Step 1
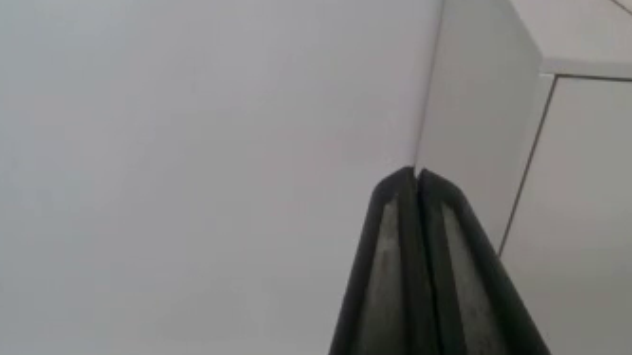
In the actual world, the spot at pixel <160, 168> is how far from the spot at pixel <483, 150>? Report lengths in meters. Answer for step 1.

0.447 meters.

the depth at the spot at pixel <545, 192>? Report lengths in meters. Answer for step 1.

0.409 meters.

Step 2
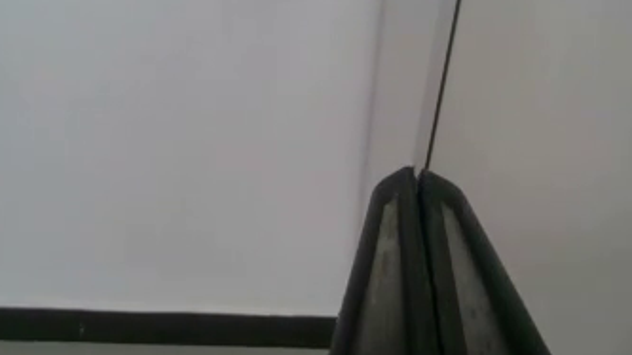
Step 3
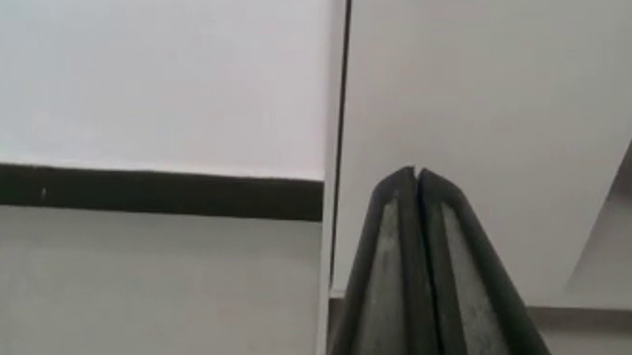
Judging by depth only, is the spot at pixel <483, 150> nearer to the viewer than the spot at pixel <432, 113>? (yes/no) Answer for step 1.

Yes.

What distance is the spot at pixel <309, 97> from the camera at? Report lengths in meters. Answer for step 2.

0.767 meters.

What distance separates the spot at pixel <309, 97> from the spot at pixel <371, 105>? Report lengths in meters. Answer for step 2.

0.074 meters.

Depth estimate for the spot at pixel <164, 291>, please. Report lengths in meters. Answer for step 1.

0.912 meters.

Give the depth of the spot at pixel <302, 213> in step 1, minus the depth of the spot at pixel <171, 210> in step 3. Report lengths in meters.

-0.139 meters.

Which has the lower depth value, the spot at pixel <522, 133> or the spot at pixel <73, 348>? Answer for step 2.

The spot at pixel <522, 133>.

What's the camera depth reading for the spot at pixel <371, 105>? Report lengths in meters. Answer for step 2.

0.767 meters.

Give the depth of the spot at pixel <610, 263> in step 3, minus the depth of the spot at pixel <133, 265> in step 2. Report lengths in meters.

-0.199 meters.

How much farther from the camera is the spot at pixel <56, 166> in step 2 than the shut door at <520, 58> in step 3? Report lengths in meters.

0.328 meters.

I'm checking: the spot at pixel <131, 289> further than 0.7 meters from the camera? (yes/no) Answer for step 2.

Yes.

